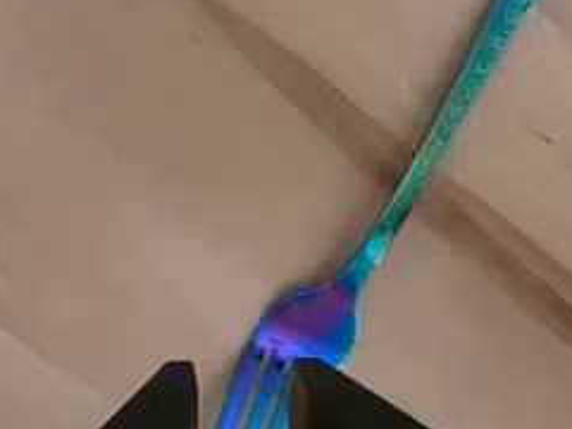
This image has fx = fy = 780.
In this image, the depth of the spot at (515, 225) is roughly 21 cm.
Judging by eye, the spot at (67, 268) is 18 cm from the camera.
Judging by eye, the spot at (432, 234) is 20 cm from the camera.
The estimated depth of the spot at (234, 411) from the camera is 20 cm.
The spot at (463, 249) lies at a distance from the spot at (67, 268) of about 10 cm.
Measured in 3D, the distance from the spot at (561, 82) to the spot at (515, 225) is 4 cm.
